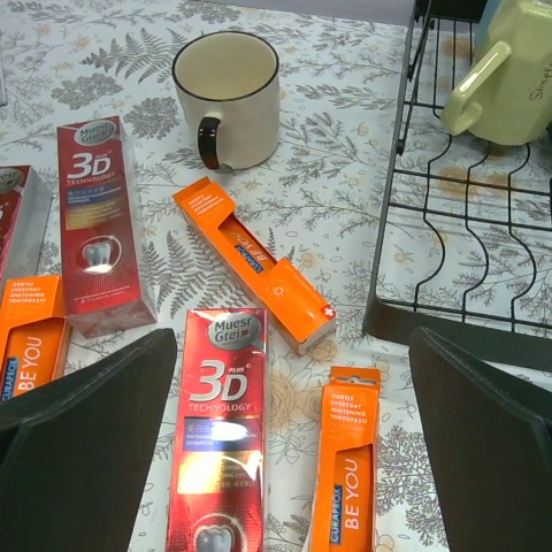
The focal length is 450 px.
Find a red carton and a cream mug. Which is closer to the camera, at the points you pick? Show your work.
Red carton: pixel (108, 299), depth ~ 32.0 cm
Cream mug: pixel (223, 71), depth ~ 40.0 cm
Compare the depths: 32.0 < 40.0
Closer: red carton
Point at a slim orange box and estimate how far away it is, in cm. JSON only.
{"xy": [342, 526], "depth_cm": 26.4}
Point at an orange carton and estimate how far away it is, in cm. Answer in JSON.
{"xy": [275, 284], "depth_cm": 33.0}
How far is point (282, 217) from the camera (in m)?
0.403
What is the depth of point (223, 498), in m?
0.258
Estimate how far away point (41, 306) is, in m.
0.322
